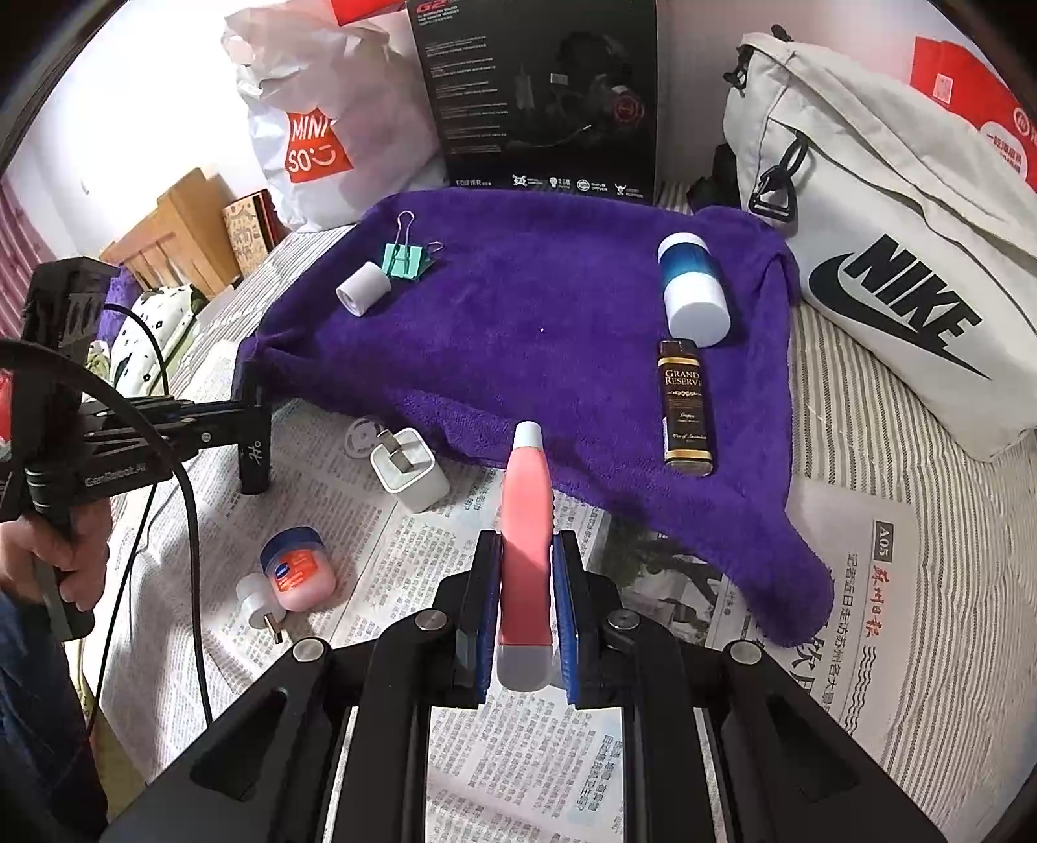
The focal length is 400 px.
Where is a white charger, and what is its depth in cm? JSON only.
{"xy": [409, 477], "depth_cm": 16.7}
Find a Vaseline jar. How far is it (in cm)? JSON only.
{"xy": [299, 568], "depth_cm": 15.8}
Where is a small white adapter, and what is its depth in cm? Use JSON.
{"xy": [256, 604], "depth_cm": 14.6}
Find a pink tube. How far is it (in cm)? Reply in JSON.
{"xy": [527, 513], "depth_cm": 12.2}
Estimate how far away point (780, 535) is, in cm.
12.3
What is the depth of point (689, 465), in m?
0.17
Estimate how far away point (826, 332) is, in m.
0.21
